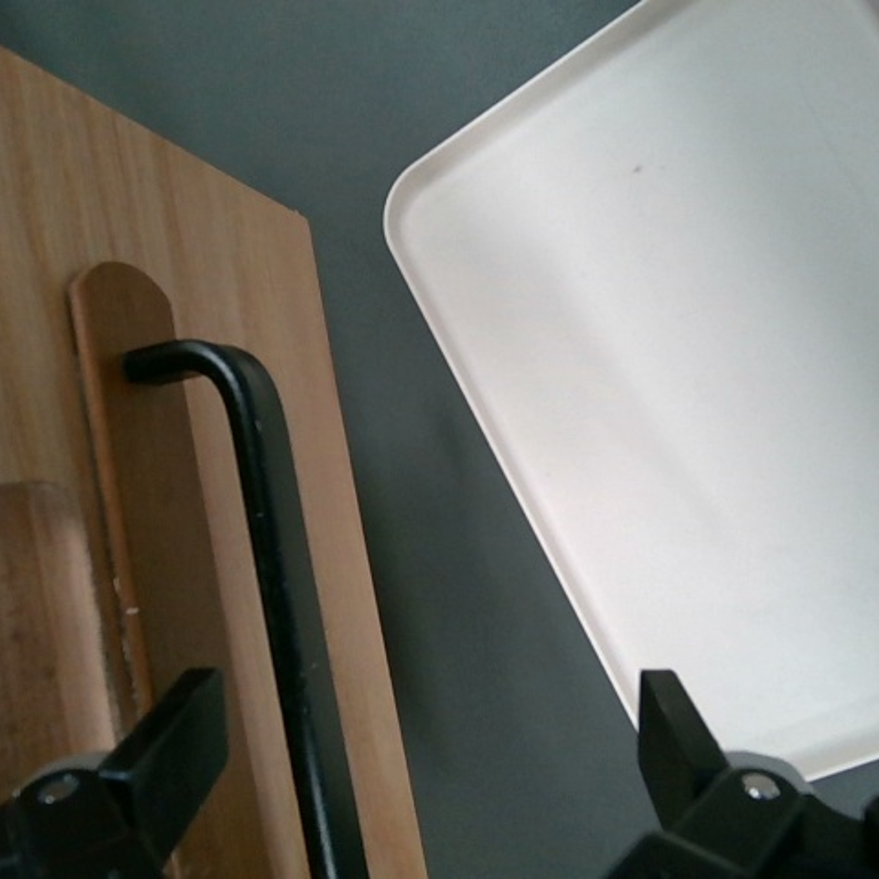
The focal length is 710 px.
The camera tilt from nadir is 20°.
